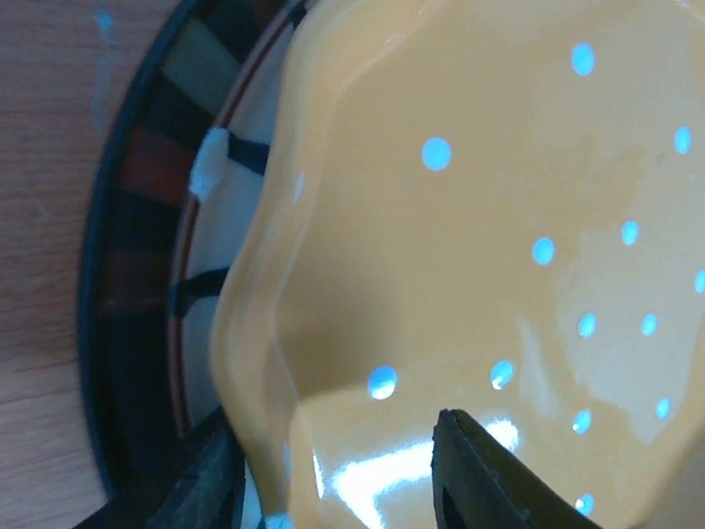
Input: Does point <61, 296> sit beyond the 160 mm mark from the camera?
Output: no
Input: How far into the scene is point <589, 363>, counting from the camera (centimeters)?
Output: 14.7 cm
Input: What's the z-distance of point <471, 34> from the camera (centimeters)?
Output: 11.4 cm
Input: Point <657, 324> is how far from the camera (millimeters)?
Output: 159 mm
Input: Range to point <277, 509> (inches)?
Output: 3.6 in
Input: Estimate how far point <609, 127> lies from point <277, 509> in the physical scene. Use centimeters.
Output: 12.9 cm
